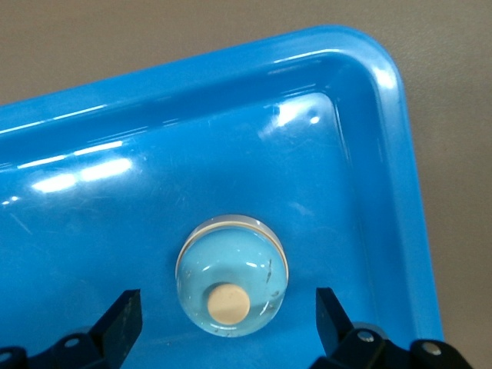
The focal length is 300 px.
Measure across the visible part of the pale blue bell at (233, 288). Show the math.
Actual span ≈ 6.4 cm
Edges: (224, 215), (239, 335)
Span in the image = √((239 - 224)² + (335 - 215)²) = 121 px
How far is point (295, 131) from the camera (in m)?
0.17
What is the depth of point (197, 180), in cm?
17.3
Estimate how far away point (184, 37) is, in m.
0.16
